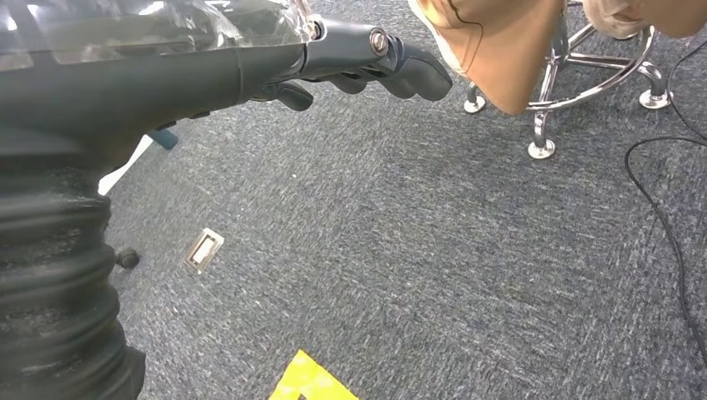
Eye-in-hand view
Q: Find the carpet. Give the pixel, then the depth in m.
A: x=418, y=251, 0.668 m
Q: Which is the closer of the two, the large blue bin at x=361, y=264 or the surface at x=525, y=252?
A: No large blue bin visible
